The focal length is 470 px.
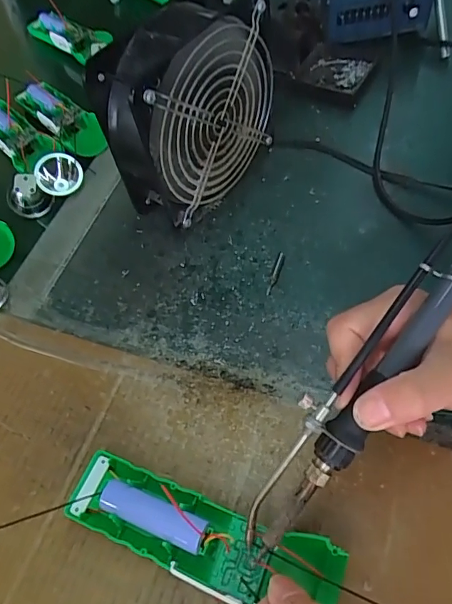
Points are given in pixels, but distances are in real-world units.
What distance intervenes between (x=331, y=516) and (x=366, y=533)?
0.021 meters

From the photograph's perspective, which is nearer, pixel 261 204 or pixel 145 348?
pixel 145 348

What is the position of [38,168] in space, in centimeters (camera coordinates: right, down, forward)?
(-16.2, -11.5, 40.1)

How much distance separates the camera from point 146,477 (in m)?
0.285

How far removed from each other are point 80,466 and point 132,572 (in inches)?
2.86

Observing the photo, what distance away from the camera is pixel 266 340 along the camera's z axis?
0.347m

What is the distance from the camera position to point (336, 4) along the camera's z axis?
39.6cm

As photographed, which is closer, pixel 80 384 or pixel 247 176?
pixel 80 384

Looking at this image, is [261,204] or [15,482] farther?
[261,204]

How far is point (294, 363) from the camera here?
335 millimetres

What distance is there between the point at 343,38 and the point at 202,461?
0.394 m

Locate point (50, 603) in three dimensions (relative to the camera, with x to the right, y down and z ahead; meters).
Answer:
(-0.100, 0.172, 0.266)

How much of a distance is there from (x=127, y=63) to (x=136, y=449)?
0.251 meters

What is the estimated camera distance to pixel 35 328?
35.8 centimetres

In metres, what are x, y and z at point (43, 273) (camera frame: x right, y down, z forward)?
(-0.152, -0.024, 0.389)

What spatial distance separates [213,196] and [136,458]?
22.0 cm

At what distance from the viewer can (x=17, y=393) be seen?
1.091 ft

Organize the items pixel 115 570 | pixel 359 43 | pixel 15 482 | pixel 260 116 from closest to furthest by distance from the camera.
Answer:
pixel 115 570 → pixel 15 482 → pixel 260 116 → pixel 359 43

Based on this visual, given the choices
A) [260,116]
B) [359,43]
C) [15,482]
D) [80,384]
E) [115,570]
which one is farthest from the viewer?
[359,43]

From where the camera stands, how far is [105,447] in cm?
31.0

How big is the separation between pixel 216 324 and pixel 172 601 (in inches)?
7.09

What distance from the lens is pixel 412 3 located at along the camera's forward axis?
1.361ft

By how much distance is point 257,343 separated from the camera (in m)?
0.347
